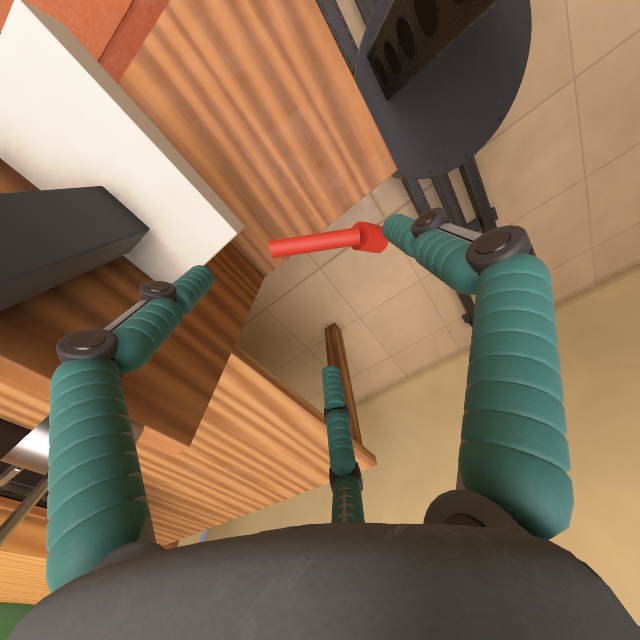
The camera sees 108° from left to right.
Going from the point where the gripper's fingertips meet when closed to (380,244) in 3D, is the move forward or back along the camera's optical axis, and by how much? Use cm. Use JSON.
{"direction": "forward", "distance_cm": 5.1}

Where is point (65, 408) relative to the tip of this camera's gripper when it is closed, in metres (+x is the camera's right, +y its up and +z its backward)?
(-0.060, -0.037, 0.105)

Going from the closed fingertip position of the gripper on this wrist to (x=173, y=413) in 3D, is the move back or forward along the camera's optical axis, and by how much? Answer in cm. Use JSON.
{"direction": "forward", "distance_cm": 8.7}

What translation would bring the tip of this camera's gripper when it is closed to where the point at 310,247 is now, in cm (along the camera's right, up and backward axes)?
(-0.1, 5.2, -4.3)

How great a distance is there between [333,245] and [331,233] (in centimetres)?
1.0

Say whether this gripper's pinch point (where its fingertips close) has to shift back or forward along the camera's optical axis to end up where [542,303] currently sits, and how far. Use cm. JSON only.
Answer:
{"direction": "back", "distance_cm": 11.4}

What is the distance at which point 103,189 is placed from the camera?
0.863 ft

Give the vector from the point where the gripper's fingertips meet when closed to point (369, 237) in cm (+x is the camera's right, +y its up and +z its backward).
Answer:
(5.1, 5.9, -3.9)

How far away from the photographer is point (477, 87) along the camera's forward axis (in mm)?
608

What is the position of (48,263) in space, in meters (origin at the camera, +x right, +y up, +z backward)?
(-0.209, 0.043, -0.179)

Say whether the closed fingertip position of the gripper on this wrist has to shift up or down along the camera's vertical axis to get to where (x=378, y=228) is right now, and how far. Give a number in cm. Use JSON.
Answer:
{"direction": "up", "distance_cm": 7.0}

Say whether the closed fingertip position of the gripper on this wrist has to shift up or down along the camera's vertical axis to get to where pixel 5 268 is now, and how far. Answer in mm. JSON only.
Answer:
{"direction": "up", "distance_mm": 21}

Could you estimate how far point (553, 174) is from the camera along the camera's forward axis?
93.7 cm

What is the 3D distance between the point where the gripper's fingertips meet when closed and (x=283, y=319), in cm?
112.5

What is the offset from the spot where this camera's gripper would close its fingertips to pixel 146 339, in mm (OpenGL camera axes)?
(-59, -21, 77)

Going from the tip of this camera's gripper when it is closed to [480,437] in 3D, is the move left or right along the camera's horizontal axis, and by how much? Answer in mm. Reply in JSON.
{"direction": "right", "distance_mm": 37}

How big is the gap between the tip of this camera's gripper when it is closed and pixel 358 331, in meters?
1.191

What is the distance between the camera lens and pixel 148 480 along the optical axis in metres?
0.735

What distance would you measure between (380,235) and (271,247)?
0.100 meters
